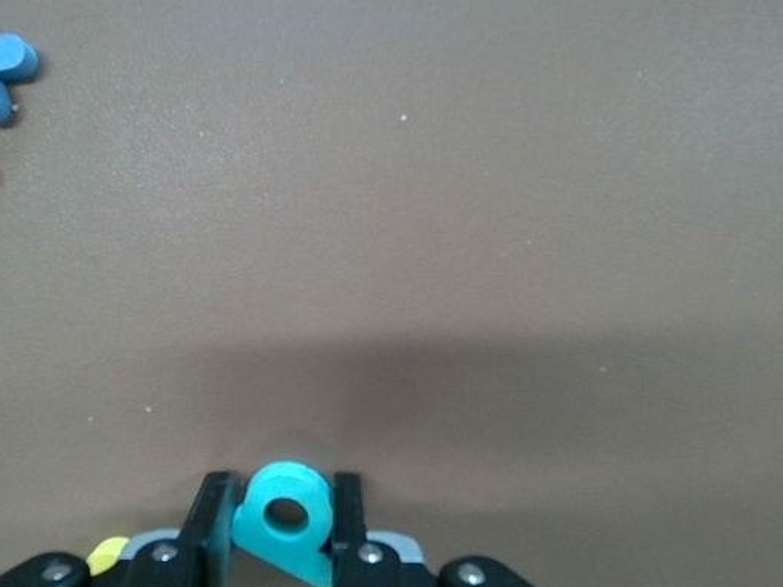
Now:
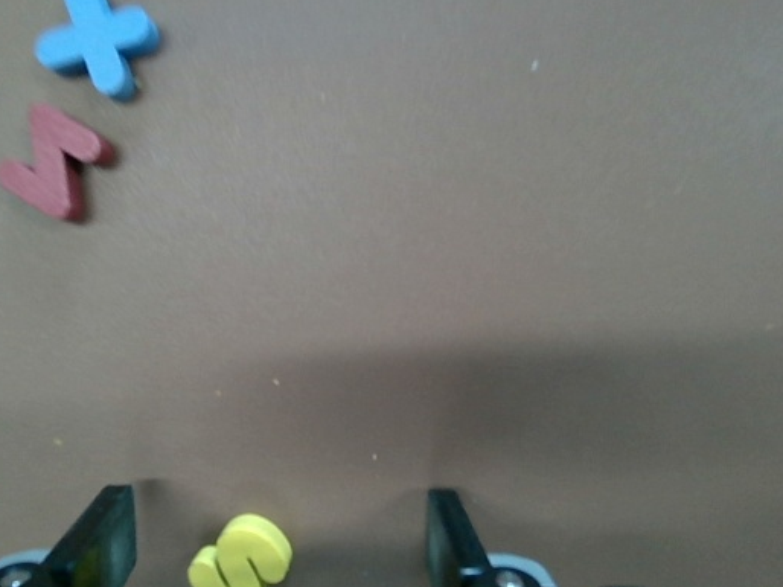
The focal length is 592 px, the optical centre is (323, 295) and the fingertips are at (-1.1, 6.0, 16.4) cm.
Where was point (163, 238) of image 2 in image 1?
[39, 264]
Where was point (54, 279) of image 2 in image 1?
out of view
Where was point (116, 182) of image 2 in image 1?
out of view
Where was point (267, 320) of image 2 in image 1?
[144, 347]
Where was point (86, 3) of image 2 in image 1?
out of view
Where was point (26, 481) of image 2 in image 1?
out of view
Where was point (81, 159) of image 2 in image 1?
out of view
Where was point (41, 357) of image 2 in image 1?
out of view
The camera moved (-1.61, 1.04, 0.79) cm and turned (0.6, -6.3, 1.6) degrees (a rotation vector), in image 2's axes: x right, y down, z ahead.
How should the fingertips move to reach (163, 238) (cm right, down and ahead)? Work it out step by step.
Same point in image 1: (39, 264)
Lens distortion: small
Without the rotation = (39, 264) rotated by (-0.6, 6.3, -1.6) degrees = (115, 278)
Disparity in x = 115 - 163 = -48 px
Pixels from centre = 115 - 323 = -208 px
Depth = (focal length * move right - pixels from centre * move ahead) / disparity = (592 * (-1.61) - (-208) * 0.79) / (-48) = (-953.12 - (-164.32)) / (-48) = -788.8 / (-48) = 16.4 cm
Right of the camera = (x - centre x) * depth / focal length = (163 - 323) * 16.4 / 592 = -4.4 cm
Down from the camera = (y - centre y) * depth / focal length = (238 - 295) * 16.4 / 592 = -1.6 cm
From the fingertips = (right, down, depth) - fingertips = (-4.4, -1.6, 16.4) - (-1.1, 6.0, 16.4) = (-3.3, -7.6, 0.0) cm
Between the fingers? no
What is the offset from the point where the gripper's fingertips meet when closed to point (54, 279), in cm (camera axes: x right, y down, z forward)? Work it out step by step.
Same point in image 1: out of view, so can't triangulate
Depth by eye ≈ 16.0 cm
Right of the camera = (x - centre x) * depth / focal length = (54 - 323) * 16.0 / 592 = -7.3 cm
Down from the camera = (y - centre y) * depth / focal length = (279 - 295) * 16.0 / 592 = -0.4 cm
From the fingertips = (right, down, depth) - fingertips = (-7.3, -0.4, 16.0) - (-1.1, 6.0, 16.4) = (-6.2, -6.4, -0.4) cm
Between the fingers? no
